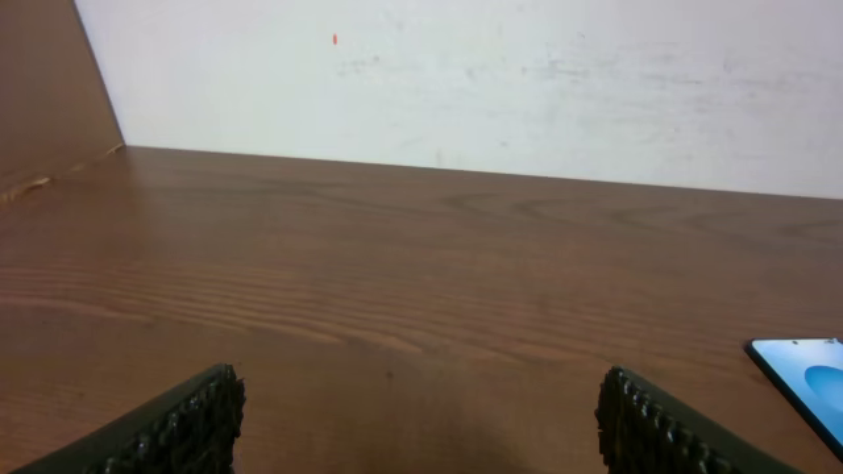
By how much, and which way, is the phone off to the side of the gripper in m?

0.275 right

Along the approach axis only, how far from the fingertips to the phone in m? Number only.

0.168

